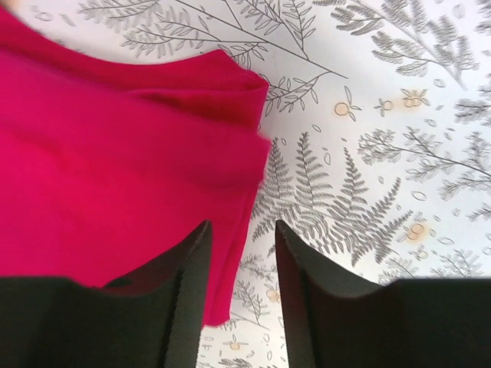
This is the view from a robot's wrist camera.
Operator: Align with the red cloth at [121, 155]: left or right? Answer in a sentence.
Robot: I'm going with left.
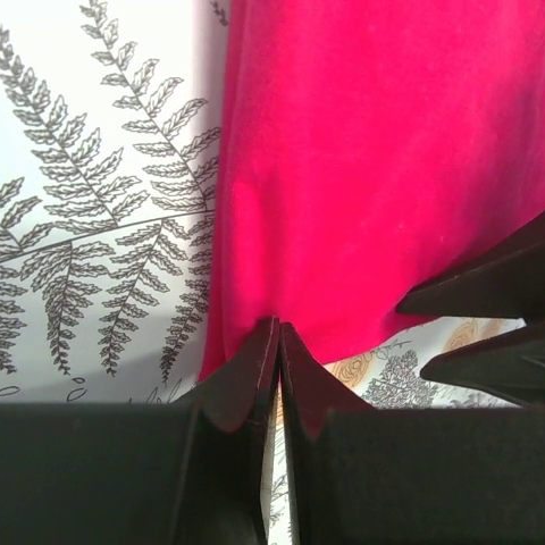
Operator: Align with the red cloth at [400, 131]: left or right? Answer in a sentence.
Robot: I'm going with right.
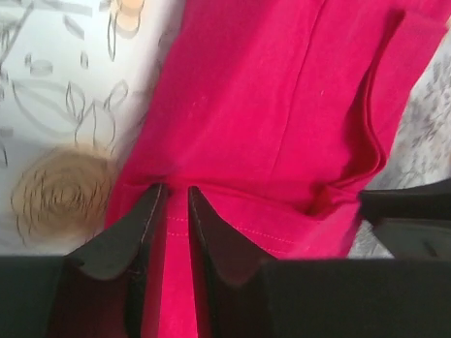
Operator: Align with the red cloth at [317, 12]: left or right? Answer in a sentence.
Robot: I'm going with right.
